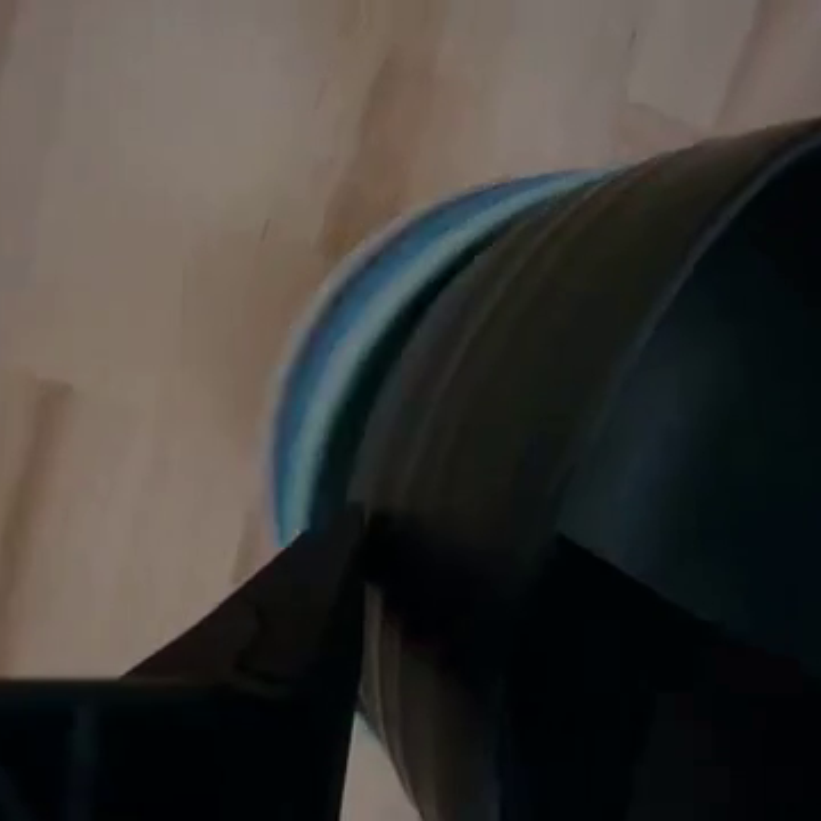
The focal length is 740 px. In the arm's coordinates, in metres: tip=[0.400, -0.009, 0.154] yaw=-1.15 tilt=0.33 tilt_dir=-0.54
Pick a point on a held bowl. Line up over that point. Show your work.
Held bowl: pixel (708, 391)
Going straight down, the gripper lands at: (274, 401)
Offset right in the image ≈ 0.070 m
Offset up in the image ≈ 0.017 m
Image right, in the arm's axes = (cos(yaw), sin(yaw)) = (cos(-1.15), sin(-1.15)) = (0.408, -0.913)
Image up, in the arm's axes = (-sin(yaw), cos(yaw)) = (0.913, 0.408)
Move = offset right × image right + offset up × image up = 0.070 × (0.408, -0.913) + 0.017 × (0.913, 0.408) = (0.044, -0.057) m
Goal = tip + move = (0.400, -0.009) + (0.044, -0.057) = (0.444, -0.066) m
Length of the move = √(0.044² + (-0.057)²) = 0.072 m
Lined up before moving (within 0.02 m)? 0.072 ≥ 0.02, so no
